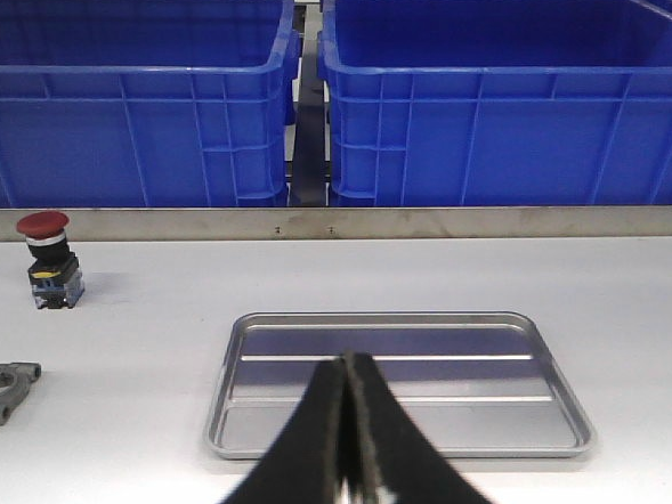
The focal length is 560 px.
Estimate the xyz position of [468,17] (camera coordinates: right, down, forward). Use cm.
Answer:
(18.4, -32.5, 78.2)

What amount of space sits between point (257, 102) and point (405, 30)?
35.8cm

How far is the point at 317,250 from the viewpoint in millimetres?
577

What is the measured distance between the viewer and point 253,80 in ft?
1.681

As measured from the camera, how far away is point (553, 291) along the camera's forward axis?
506 mm

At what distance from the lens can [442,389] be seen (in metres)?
0.388

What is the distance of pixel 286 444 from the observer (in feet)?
0.268

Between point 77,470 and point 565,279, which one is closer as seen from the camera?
point 77,470

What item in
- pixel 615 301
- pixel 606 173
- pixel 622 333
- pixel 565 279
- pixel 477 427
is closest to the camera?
pixel 477 427

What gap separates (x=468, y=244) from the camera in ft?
1.937

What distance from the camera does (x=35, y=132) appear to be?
1.780ft

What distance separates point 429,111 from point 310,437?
49.0cm

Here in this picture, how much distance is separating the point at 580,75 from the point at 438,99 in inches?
5.04

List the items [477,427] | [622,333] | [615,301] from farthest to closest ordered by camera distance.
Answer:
[615,301] → [622,333] → [477,427]

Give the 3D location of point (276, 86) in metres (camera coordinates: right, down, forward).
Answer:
(-0.056, -0.158, 0.533)

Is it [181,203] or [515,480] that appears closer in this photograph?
[515,480]

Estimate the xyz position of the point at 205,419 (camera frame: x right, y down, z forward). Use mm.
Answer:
(-84, 108, 366)

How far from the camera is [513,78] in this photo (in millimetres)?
516

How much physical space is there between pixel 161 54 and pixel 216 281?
431mm

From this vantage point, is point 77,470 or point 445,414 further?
point 445,414

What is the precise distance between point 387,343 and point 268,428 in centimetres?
12.0

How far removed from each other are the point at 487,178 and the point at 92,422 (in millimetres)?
423

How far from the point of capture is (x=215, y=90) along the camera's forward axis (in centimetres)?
51.9
